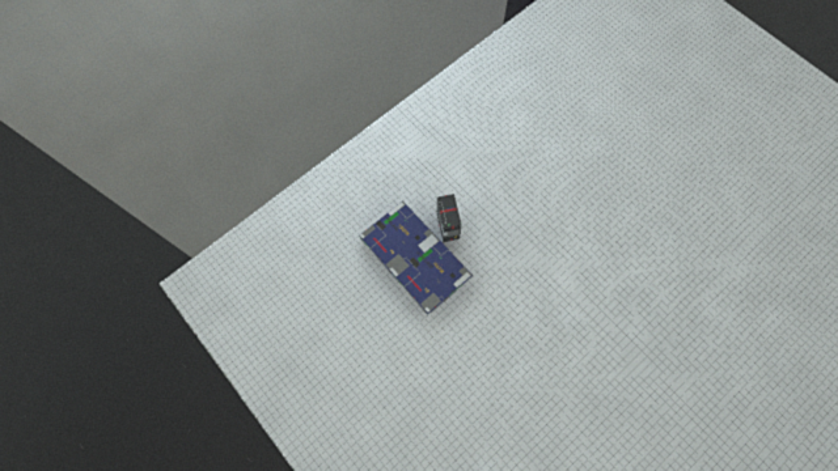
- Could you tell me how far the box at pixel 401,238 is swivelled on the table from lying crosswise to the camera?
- 49°
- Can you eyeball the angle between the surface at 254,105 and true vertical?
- 0°
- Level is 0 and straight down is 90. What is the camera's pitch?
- 70°
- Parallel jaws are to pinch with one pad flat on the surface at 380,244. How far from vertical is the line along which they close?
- 1°
